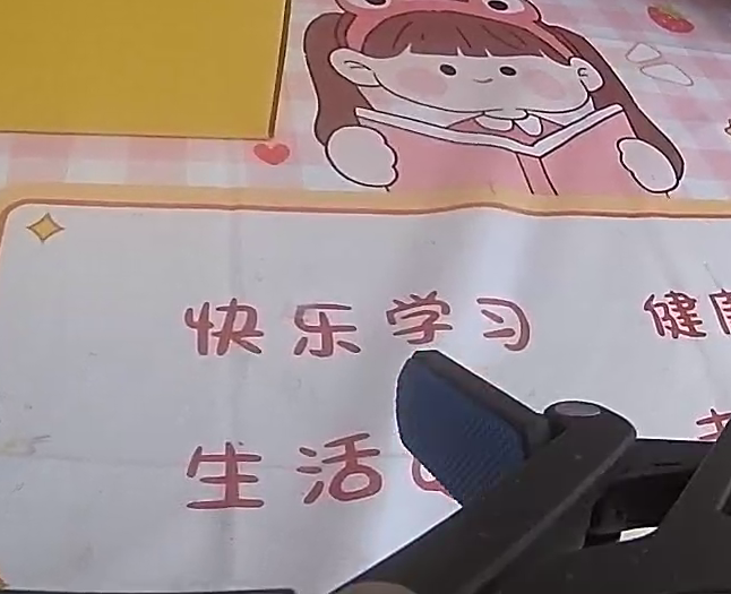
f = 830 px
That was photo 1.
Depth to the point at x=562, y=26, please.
It's about 53.1 cm away.

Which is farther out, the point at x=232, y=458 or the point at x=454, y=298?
Looks like the point at x=454, y=298.

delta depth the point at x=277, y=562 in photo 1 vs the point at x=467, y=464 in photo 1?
Estimated 13.6 cm.

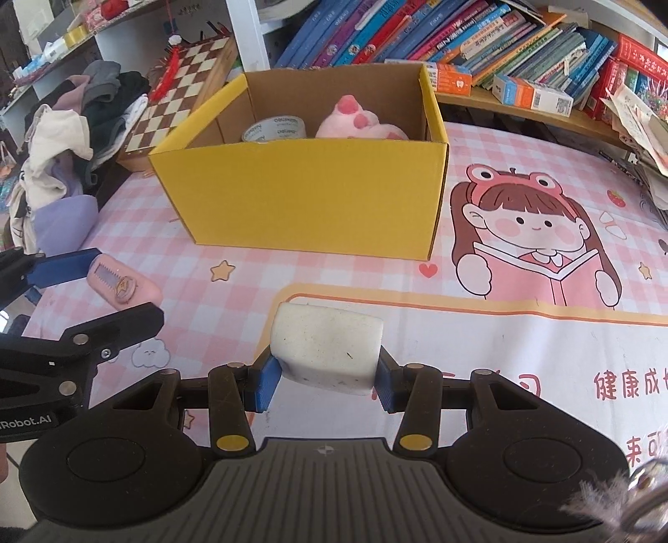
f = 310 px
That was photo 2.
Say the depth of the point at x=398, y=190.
It's 21.1 cm away.

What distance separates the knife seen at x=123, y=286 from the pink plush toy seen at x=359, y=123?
Around 27.0 cm.

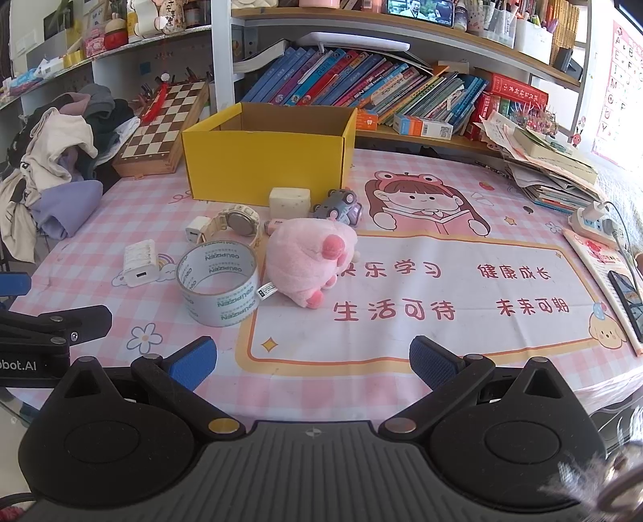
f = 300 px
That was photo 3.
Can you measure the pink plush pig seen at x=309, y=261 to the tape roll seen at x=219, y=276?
About 12.2 cm.

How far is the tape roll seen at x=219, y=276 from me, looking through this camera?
33.0 cm.

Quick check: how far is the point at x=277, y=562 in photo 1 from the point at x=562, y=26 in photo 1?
About 40.8 cm apart.

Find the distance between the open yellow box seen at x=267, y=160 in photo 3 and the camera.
That's 38.7 cm.

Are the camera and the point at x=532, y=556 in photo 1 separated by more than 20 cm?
No

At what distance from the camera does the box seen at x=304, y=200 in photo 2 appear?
About 23.7 cm.

